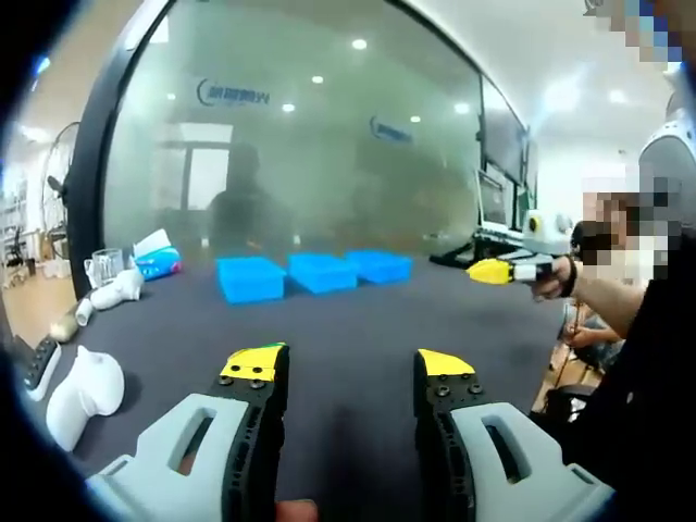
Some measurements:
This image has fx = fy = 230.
Report the depth value at pixel (337, 247).
Answer:
79.9 centimetres.
What's the camera depth reading for pixel (352, 101)?
Answer:
75.0 centimetres.
What's the camera's distance to pixel (510, 96)?
Answer:
124.2 centimetres.
which is nearer, pixel (318, 344) or pixel (384, 136)
Answer:
Pixel (318, 344).
Please compare pixel (289, 249) and pixel (465, 249) and say which is nearer to the camera.
Answer:
Pixel (289, 249).
How far off is pixel (318, 344) from pixel (384, 136)?
Answer:
83.4 centimetres.
